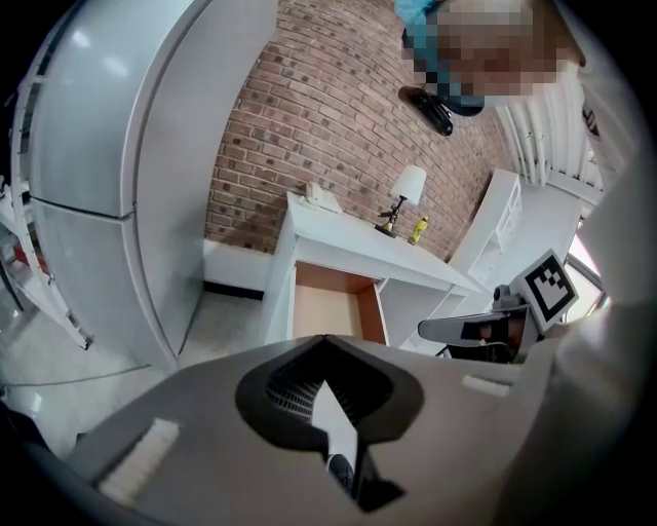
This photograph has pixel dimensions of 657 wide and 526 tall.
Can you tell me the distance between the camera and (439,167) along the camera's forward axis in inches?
37.02

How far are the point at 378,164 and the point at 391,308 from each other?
832 millimetres

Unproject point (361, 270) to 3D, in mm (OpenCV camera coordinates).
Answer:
(99, 23, 448)

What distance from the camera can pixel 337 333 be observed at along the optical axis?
0.461m

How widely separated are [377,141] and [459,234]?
1.453 metres

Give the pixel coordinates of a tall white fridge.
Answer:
(103, 185)

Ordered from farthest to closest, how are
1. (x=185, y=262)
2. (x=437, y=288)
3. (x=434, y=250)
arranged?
1. (x=434, y=250)
2. (x=437, y=288)
3. (x=185, y=262)

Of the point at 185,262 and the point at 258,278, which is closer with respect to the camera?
the point at 185,262

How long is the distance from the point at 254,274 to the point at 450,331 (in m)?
0.999

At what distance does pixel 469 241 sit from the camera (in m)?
1.341

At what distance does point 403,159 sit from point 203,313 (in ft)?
5.179

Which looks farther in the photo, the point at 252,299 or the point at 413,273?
the point at 252,299

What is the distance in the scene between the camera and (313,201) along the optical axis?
631 millimetres

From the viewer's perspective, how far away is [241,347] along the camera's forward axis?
73.5cm

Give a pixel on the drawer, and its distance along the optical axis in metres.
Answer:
(333, 312), 0.499 metres

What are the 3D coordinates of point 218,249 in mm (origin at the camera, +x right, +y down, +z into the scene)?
(-636, -80, 791)

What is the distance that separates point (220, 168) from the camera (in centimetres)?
60.5

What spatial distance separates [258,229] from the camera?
83.2 centimetres

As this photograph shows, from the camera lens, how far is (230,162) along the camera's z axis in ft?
1.992
